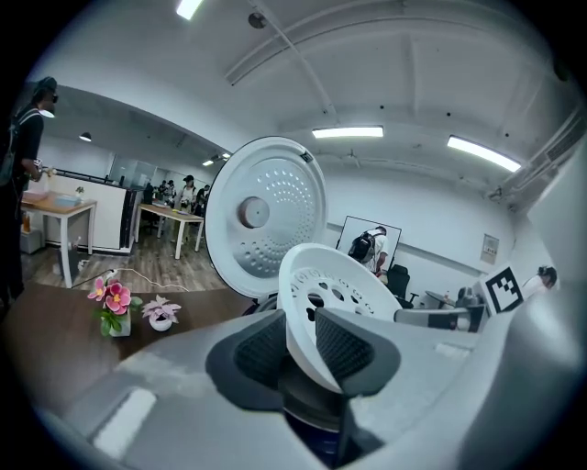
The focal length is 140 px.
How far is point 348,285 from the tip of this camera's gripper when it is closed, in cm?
10.2

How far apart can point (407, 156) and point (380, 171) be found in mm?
815

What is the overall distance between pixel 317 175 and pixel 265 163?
121mm

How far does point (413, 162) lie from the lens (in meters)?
2.214

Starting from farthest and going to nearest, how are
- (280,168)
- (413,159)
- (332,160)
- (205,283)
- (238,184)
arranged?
1. (332,160)
2. (413,159)
3. (205,283)
4. (280,168)
5. (238,184)

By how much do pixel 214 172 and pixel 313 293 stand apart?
581.5 cm

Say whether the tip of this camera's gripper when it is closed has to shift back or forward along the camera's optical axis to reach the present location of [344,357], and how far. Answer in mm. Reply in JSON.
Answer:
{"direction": "back", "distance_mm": 44}

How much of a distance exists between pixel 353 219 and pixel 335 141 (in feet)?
6.006

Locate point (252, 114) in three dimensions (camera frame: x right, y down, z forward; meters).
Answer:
(-0.932, -2.543, 2.143)

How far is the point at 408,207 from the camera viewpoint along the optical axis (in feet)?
8.595

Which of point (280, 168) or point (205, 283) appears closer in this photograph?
point (280, 168)

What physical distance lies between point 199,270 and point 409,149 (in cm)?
435.1

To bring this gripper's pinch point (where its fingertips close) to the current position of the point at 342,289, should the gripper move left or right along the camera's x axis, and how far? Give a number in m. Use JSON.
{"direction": "right", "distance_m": 0.052}

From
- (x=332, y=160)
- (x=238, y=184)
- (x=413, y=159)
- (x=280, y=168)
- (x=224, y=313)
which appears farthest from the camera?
(x=332, y=160)

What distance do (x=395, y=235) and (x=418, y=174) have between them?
1.619 m

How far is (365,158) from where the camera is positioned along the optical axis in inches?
107.29

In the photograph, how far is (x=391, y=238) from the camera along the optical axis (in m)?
2.606

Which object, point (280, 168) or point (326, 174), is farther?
point (326, 174)

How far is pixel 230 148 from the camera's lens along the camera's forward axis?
84.06 inches

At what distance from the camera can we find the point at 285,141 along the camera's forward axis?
17.0 centimetres

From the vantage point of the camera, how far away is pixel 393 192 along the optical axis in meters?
2.804

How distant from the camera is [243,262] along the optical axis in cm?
17.9

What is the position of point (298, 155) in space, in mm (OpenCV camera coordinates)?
(-1, -137, 204)

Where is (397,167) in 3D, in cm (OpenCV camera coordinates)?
(224.5, -165.7, 254.5)

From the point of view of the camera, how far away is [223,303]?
0.444 meters

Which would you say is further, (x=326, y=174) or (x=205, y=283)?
(x=326, y=174)

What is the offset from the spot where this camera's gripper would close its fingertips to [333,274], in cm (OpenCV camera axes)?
(4.0, -0.6, 7.8)
